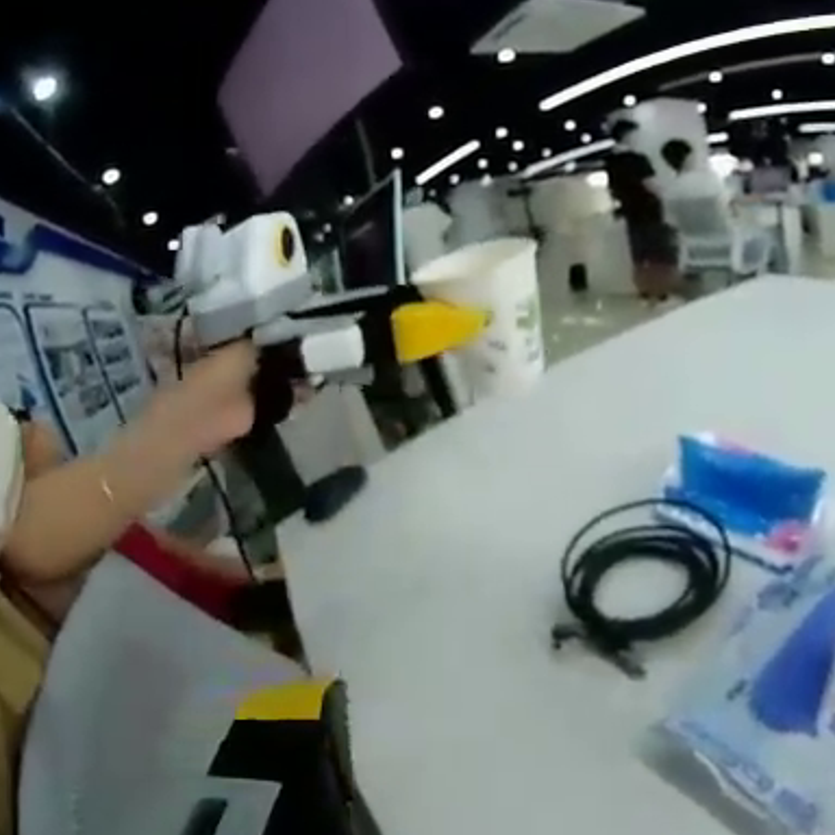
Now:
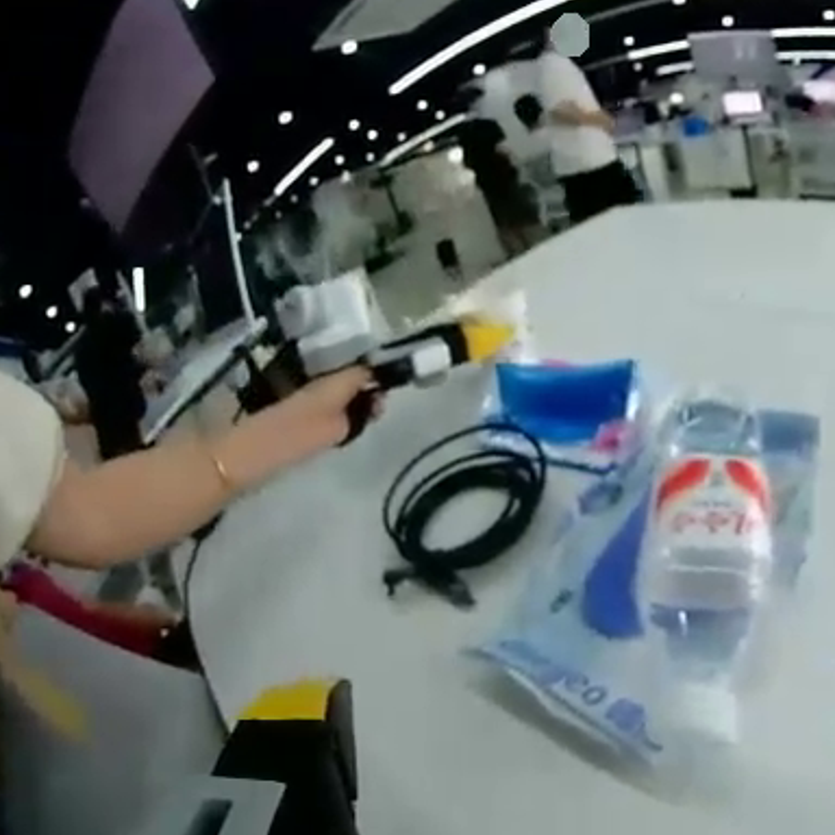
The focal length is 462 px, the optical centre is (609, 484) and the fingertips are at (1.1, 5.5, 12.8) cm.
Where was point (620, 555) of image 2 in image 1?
[793, 655]
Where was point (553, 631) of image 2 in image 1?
[728, 717]
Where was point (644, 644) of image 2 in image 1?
[816, 745]
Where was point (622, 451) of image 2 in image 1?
[799, 554]
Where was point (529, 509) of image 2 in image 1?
[710, 595]
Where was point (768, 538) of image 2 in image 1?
out of view
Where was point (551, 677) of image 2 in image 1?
[729, 762]
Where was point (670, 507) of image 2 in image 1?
out of view
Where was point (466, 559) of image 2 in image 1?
[642, 632]
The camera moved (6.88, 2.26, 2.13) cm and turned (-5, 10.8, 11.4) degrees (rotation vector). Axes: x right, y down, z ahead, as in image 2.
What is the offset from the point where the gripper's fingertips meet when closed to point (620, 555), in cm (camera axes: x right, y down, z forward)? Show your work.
Same point in image 1: (793, 655)
Lens distortion: too large to triangulate
Estimated depth ≈ 23.7 cm
Right of the camera = (x - centre x) × depth / focal length = (620 - 609) × 23.7 / 462 = 0.6 cm
Down from the camera = (y - centre y) × depth / focal length = (555 - 484) × 23.7 / 462 = 3.6 cm
Offset = (right, down, depth) - fingertips = (0.6, 3.6, 23.7) - (1.1, 5.5, 12.8) = (-0.5, -1.9, 10.9) cm
Is that point where the fingertips would close? no
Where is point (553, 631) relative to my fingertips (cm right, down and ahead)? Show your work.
Same point in image 1: (728, 717)
Lens distortion: too large to triangulate
Estimated depth ≈ 21.4 cm
Right of the camera ≈ -2.7 cm
Down from the camera ≈ 7.1 cm
Offset = (right, down, depth) - fingertips = (-2.7, 7.1, 21.4) - (1.1, 5.5, 12.8) = (-3.8, 1.6, 8.6) cm
Is that point where the fingertips would close? no
